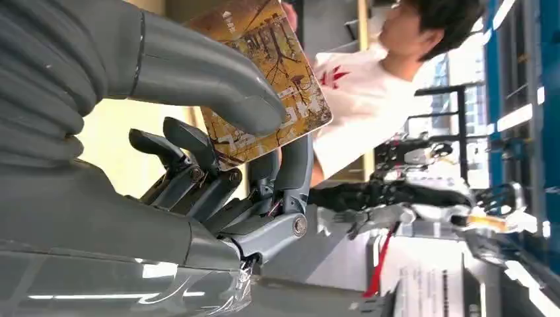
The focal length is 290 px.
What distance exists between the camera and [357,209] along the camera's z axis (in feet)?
6.86

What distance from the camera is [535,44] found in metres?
3.71

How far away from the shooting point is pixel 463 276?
7037 mm

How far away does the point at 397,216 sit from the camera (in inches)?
69.35

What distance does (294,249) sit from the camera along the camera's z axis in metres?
3.10

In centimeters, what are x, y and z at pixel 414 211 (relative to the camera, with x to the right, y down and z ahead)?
(81.8, 30.7, 173.6)

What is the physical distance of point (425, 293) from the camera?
24.033ft

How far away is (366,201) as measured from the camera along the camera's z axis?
81.45 inches

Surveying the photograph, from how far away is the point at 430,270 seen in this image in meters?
7.43

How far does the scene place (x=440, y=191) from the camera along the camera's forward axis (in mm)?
1787

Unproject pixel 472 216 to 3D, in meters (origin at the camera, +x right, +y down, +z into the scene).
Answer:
(1.156, 0.335, 1.702)
